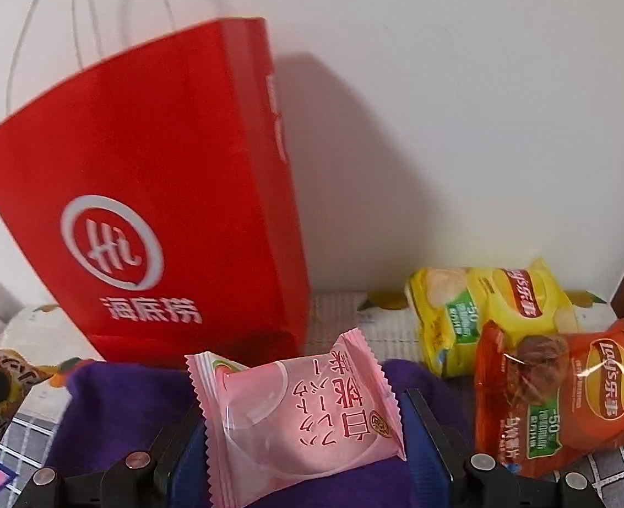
Straight-line distance, the white wall at (x=442, y=97) to the red paper bag at (x=172, y=197), in inches? Leave out the unit. -> 8.9
How far does the white wall at (x=442, y=97) lie from the point of view of this shot, in inches? Leave out the unit. -> 9.9
I wonder if pixel (x=173, y=352) is further away from the camera than pixel (x=136, y=222). -> yep
how far is it pixel (x=436, y=455) to the pink snack packet at (x=299, y=428)
Answer in inches. Leave out the unit. -> 1.7
